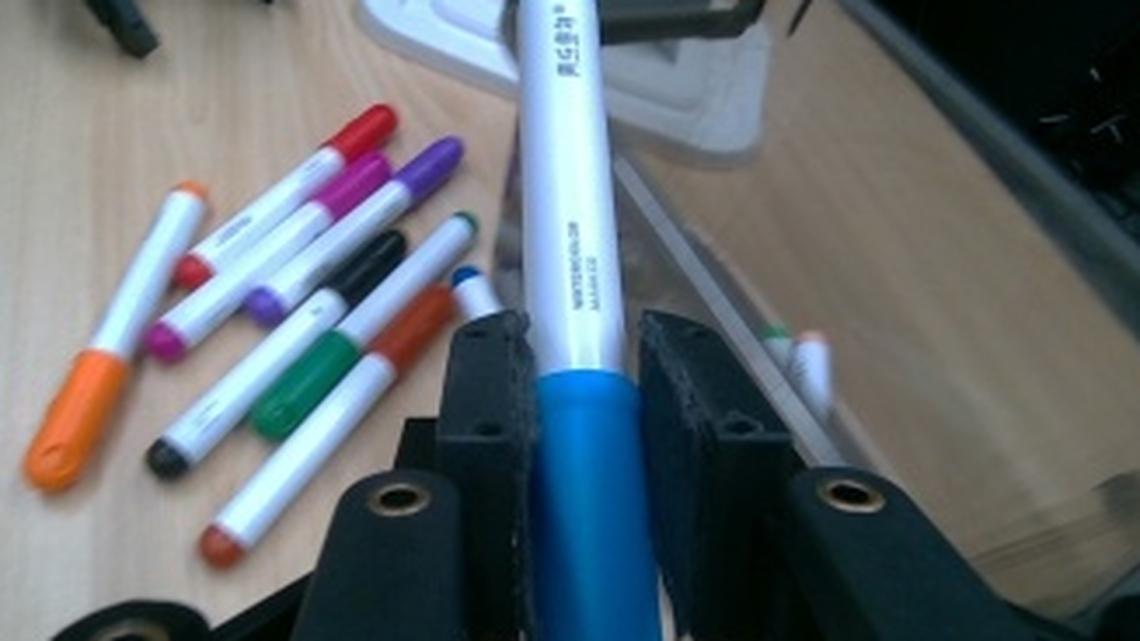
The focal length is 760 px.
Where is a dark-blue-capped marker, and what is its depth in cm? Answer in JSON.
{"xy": [207, 419], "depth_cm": 25.2}
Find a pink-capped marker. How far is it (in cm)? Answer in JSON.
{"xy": [193, 318], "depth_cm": 27.4}
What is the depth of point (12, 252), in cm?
28.7
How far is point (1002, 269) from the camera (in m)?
0.279
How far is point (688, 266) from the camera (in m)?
0.190
